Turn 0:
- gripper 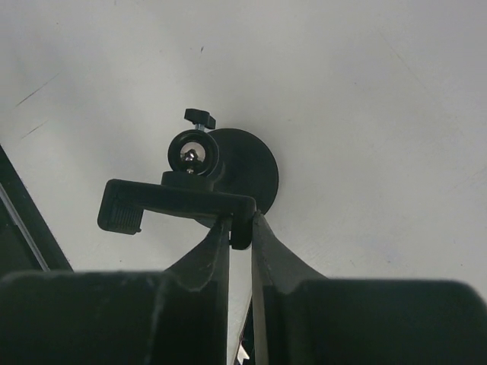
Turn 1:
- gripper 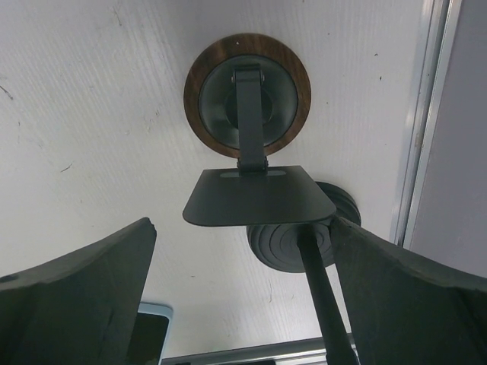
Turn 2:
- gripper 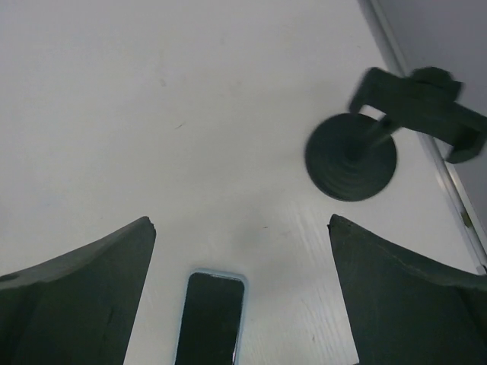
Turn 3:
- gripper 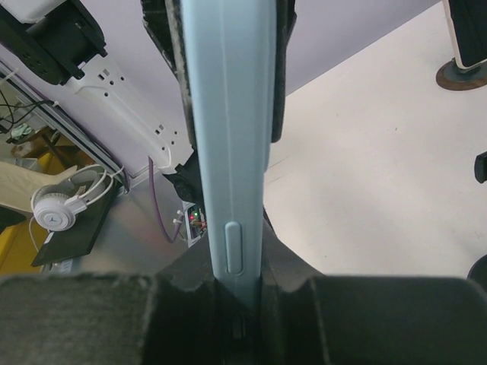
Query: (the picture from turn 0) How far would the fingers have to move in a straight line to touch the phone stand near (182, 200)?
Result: 3.1 cm
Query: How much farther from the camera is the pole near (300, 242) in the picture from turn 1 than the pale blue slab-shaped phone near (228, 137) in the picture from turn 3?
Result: 23.0 cm
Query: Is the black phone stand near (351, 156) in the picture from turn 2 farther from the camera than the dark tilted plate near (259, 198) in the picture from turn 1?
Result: yes
